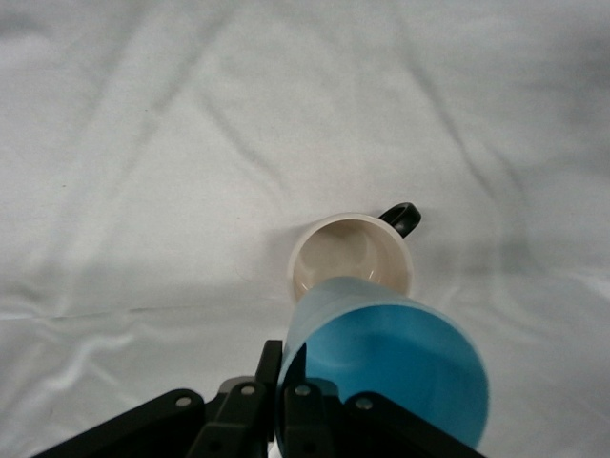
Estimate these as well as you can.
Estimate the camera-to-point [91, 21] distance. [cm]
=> 33.3 cm.
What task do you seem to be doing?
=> I seem to be moving a blue cup near a mug, perhaps to pour from it or put it in the mug.
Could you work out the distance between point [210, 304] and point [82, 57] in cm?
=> 25.5 cm.
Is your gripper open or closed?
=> It is closed, with its fingers pinching the side of a blue cup.
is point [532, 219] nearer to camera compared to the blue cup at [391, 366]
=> No.
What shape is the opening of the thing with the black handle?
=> Its opening is round.
